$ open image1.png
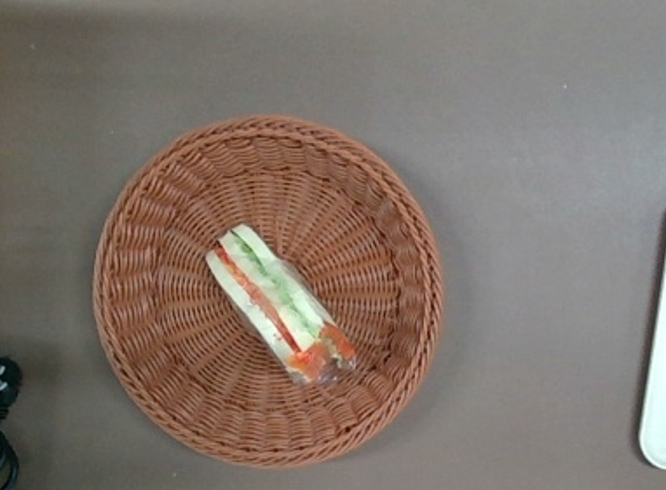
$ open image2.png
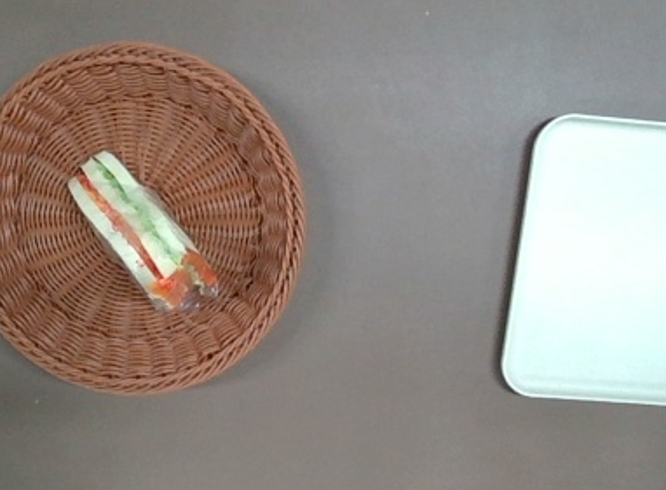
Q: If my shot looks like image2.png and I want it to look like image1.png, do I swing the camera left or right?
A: left
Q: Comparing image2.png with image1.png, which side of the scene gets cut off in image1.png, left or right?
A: right
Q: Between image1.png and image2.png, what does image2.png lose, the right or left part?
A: left
